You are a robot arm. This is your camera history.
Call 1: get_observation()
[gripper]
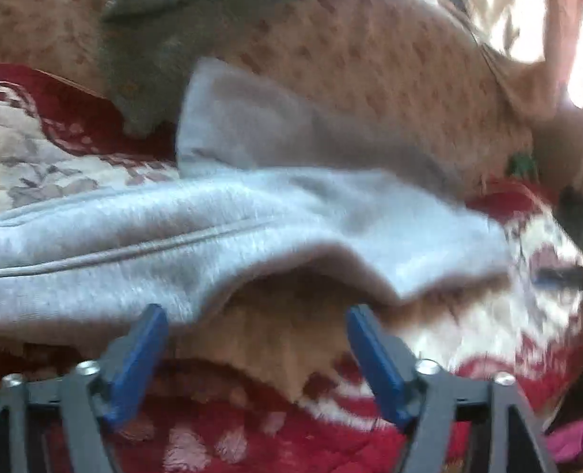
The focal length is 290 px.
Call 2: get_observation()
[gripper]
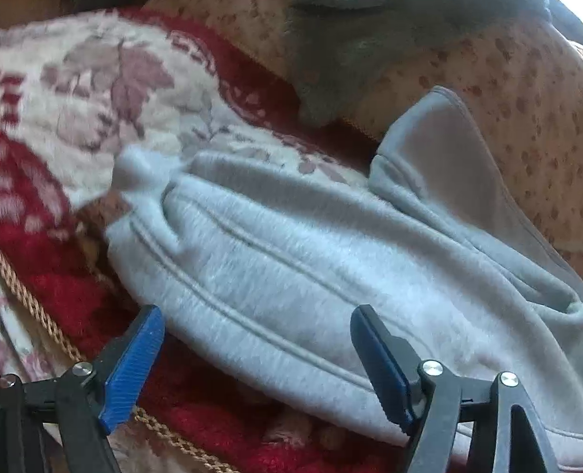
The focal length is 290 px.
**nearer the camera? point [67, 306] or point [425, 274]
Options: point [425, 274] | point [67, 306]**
point [67, 306]

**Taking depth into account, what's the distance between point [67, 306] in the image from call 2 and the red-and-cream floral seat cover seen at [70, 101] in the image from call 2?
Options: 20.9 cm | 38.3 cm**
20.9 cm

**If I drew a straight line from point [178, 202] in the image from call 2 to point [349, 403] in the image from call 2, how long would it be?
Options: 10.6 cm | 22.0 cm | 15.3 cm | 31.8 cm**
15.3 cm

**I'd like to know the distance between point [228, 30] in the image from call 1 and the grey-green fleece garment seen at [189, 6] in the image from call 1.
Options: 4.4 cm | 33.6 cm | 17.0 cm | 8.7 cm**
8.7 cm

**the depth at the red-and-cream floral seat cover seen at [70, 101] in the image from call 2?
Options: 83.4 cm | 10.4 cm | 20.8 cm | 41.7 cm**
20.8 cm

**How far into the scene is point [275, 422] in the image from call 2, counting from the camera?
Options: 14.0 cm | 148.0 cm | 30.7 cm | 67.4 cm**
14.0 cm

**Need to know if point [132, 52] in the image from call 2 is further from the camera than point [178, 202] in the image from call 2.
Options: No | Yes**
Yes

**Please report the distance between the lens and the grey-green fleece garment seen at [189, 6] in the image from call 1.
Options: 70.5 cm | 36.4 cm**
36.4 cm

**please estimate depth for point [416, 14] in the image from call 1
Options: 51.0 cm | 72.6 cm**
51.0 cm

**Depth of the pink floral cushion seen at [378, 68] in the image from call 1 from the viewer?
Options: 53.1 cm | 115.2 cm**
53.1 cm

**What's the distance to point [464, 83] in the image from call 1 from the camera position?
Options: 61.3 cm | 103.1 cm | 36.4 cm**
61.3 cm

